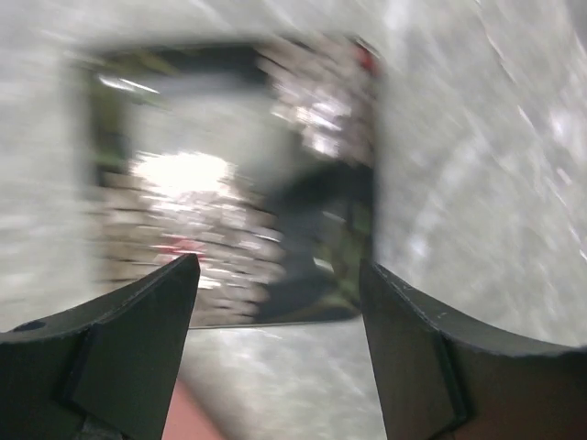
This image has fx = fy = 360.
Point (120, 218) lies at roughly twenty-six centimetres from the camera.
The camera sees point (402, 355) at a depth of nine centimetres.
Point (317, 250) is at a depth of twenty-seven centimetres.
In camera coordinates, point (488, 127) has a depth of twenty-six centimetres.
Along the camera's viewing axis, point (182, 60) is twenty-four centimetres out.
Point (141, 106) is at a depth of twenty-five centimetres.
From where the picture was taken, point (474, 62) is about twenty-five centimetres away.
